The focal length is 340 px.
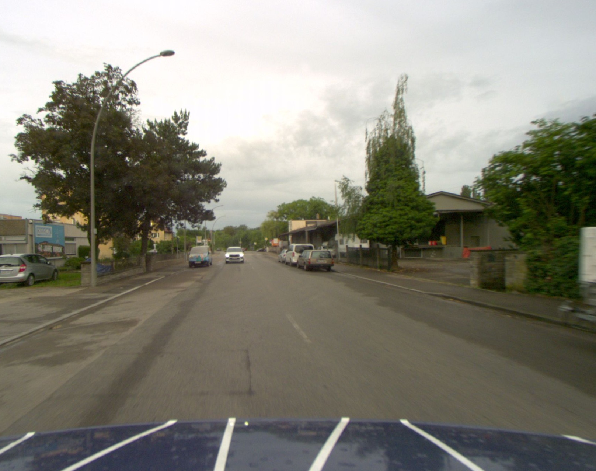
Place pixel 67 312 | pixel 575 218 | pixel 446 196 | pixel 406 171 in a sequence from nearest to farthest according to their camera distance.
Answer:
1. pixel 67 312
2. pixel 575 218
3. pixel 406 171
4. pixel 446 196

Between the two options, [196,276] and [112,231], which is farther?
[112,231]

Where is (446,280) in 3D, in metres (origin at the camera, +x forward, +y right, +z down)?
(16.40, 6.27, 2.04)

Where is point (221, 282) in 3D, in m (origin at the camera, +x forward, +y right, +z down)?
(15.72, -3.81, 2.25)

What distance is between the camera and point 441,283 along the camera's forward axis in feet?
51.0

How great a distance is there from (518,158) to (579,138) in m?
1.45

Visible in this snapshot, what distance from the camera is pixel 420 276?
18440 mm

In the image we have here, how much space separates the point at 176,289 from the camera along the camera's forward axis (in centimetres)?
1299

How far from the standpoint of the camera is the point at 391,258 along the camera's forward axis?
20.8 meters

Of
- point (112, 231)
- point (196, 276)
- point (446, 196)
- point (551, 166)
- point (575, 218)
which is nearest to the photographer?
point (551, 166)

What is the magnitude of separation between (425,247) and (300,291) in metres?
28.3

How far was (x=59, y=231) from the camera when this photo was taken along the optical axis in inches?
1111

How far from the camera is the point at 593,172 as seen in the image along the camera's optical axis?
37.8ft

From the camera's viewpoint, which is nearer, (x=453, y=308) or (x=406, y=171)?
(x=453, y=308)

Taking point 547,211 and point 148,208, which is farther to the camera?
point 148,208

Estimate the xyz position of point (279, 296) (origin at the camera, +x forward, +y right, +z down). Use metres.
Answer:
(11.28, -0.72, 2.06)

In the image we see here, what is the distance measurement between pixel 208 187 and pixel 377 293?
17005 mm

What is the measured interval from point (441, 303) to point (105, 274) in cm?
1397

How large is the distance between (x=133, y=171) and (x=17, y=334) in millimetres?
11643

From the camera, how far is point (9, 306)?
28.9 ft

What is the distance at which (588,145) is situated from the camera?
1239 centimetres

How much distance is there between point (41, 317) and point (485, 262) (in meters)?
14.3

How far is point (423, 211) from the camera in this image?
803 inches
